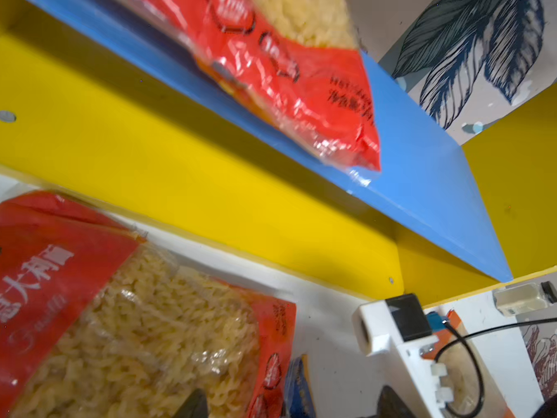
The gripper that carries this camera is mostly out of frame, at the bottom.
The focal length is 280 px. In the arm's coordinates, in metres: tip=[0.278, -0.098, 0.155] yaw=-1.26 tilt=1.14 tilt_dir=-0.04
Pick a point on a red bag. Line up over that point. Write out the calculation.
Red bag: at (67, 341)
Spot straight below the gripper: (167, 411)
Gap right in the picture ≈ -0.068 m
Gap up in the picture ≈ 0.023 m
Picture right, in the arm's axes = (cos(yaw), sin(yaw)) = (cos(-1.26), sin(-1.26)) = (0.306, -0.952)
Picture up, in the arm's axes = (-sin(yaw), cos(yaw)) = (0.952, 0.306)
Move = gap right × picture right + gap up × picture up = -0.068 × (0.306, -0.952) + 0.023 × (0.952, 0.306) = (0.001, 0.072) m
Target = tip + move = (0.278, -0.098) + (0.001, 0.072) = (0.279, -0.026) m
Length of the move = √(0.001² + 0.072²) = 0.072 m
Lined up to begin with (within 0.02 m)? 0.072 ≥ 0.02, so no
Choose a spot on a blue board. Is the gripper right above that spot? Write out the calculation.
Blue board: at (432, 191)
Spot straight below the gripper: (167, 411)
Gap right in the picture ≈ 0.163 m
Gap up in the picture ≈ 0.168 m
Picture right, in the arm's axes = (cos(yaw), sin(yaw)) = (cos(-1.26), sin(-1.26)) = (0.306, -0.952)
Picture up, in the arm's axes = (-sin(yaw), cos(yaw)) = (0.952, 0.306)
Move = gap right × picture right + gap up × picture up = 0.163 × (0.306, -0.952) + 0.168 × (0.952, 0.306) = (0.210, -0.104) m
Target = tip + move = (0.278, -0.098) + (0.210, -0.104) = (0.488, -0.202) m
Length of the move = √(0.210² + (-0.104)²) = 0.234 m
Lined up (within 0.02 m)? 0.234 ≥ 0.02, so no
